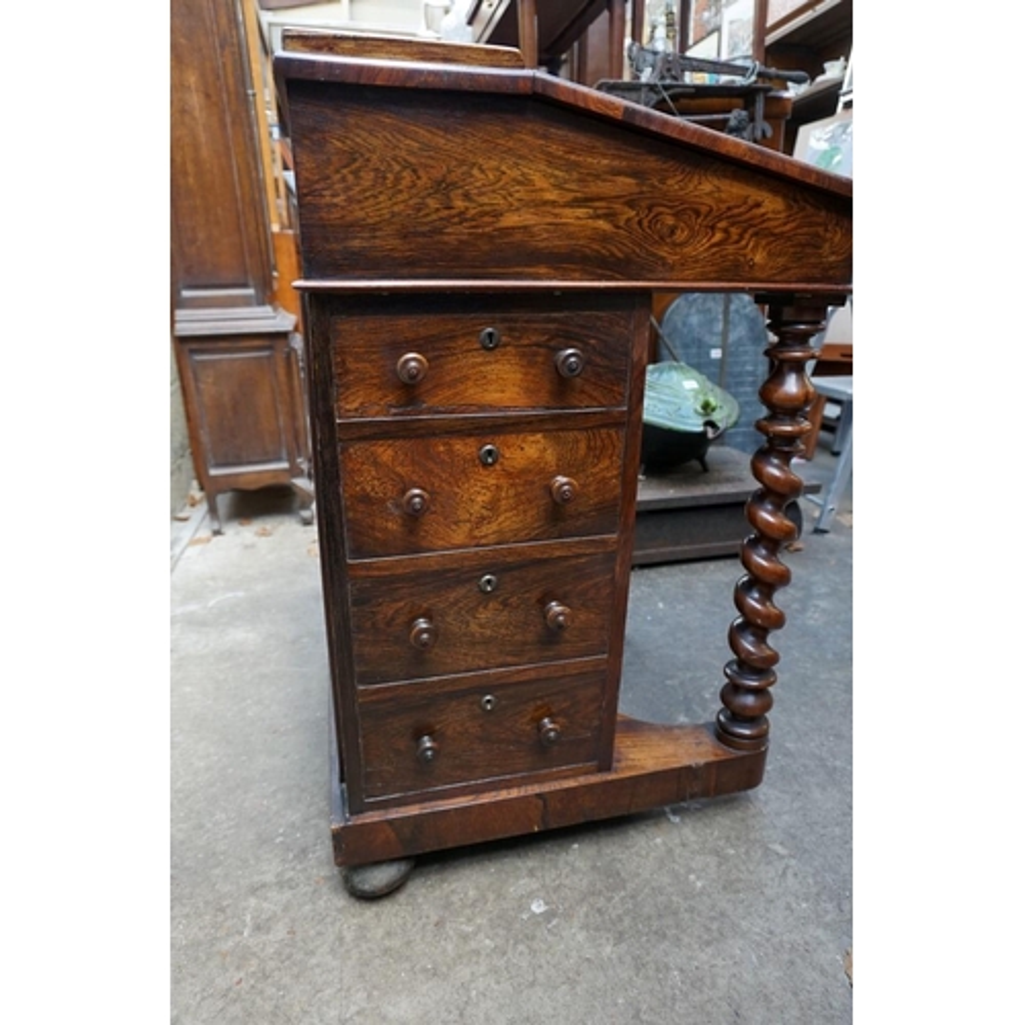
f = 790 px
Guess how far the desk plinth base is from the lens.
883 millimetres.
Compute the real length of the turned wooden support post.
505 millimetres.
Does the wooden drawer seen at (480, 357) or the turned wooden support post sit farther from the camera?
The turned wooden support post.
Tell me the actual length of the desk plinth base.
497 millimetres.
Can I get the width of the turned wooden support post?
52 millimetres.
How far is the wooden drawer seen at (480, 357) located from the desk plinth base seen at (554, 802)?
499 millimetres.
